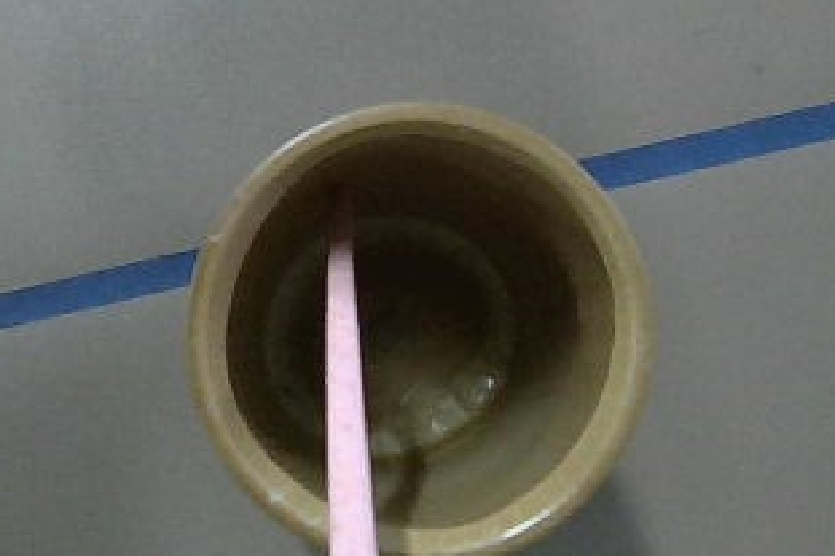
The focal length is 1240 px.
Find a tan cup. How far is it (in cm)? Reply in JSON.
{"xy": [503, 286], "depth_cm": 30.3}
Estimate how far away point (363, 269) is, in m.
0.316
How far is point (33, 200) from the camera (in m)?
0.356
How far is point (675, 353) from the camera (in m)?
0.339
